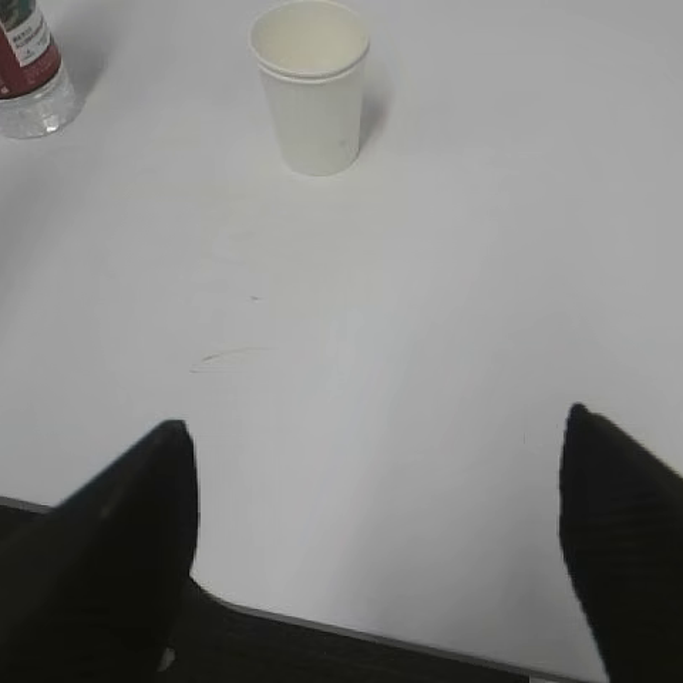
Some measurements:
* **L/R of the cup seen at [309, 86] w.r.t. gripper:** Left.
* **the bottle seen at [6, 64] fingertip range:** 44 cm.
* **tool tip to the cup seen at [309, 86] along axis:** 32 cm.
